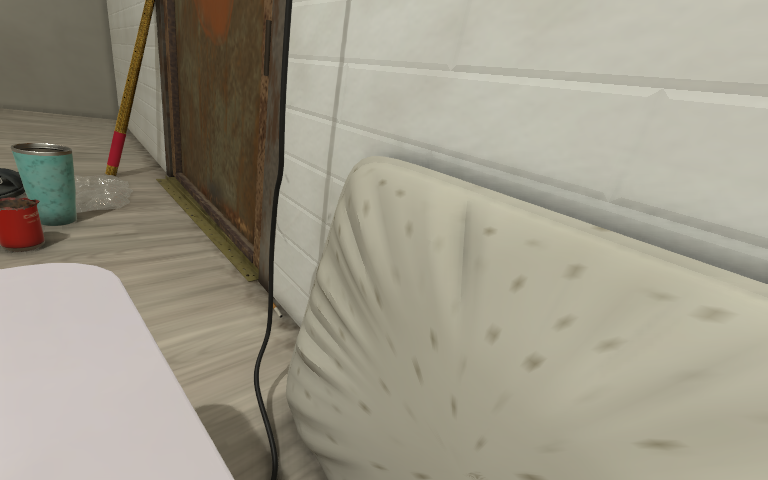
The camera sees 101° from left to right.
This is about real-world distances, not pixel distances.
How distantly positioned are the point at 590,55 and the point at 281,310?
25.63 inches

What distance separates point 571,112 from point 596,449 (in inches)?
9.04

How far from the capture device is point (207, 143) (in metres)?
1.015

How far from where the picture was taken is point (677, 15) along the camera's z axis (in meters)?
0.198

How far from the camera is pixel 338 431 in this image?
33.1 cm

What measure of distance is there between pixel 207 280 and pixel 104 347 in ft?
1.921

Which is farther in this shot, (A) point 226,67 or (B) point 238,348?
(A) point 226,67

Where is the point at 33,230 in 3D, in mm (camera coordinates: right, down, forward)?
(-765, -21, 693)

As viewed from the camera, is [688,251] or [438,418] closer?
[688,251]

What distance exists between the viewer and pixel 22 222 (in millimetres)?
672

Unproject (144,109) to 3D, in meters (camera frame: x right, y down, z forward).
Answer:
(-1.163, -0.634, 1.541)

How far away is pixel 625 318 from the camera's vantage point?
192mm

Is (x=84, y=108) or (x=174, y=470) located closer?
(x=174, y=470)

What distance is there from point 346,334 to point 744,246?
1.032 feet

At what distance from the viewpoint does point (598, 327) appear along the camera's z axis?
0.643 ft

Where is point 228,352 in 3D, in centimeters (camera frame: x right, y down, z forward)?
(-27.0, 19.6, 55.2)

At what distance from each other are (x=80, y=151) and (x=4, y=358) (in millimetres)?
1770

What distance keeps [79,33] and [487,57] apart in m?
2.858

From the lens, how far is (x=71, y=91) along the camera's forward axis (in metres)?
2.065

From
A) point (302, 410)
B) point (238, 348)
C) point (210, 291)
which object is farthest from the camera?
point (210, 291)

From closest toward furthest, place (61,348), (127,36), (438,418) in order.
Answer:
(61,348) → (438,418) → (127,36)

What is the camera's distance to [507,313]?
0.227 m

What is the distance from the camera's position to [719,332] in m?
0.164
